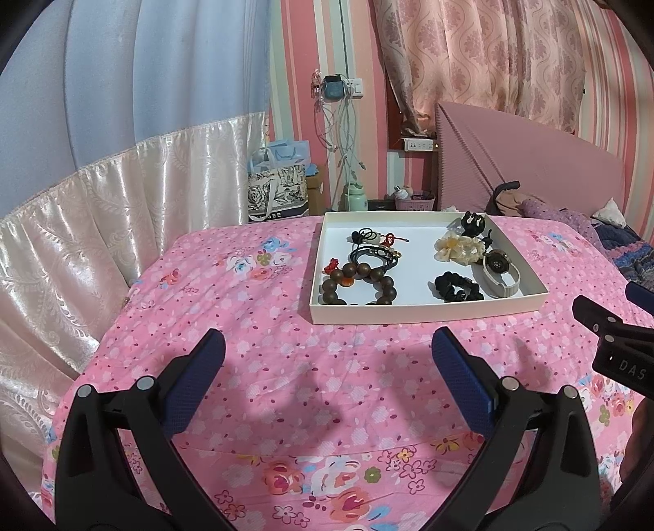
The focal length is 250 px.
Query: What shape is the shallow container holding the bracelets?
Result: It is rectangular.
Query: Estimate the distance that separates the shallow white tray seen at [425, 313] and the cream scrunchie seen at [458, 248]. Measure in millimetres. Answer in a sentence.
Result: distance from the shallow white tray seen at [425, 313] to the cream scrunchie seen at [458, 248] is roughly 156 mm
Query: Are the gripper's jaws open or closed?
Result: Open
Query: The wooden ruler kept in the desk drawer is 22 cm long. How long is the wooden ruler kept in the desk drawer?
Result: The wooden ruler is 22 cm long.
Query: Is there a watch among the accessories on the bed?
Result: Yes, there is a watch with a pale strap among them.
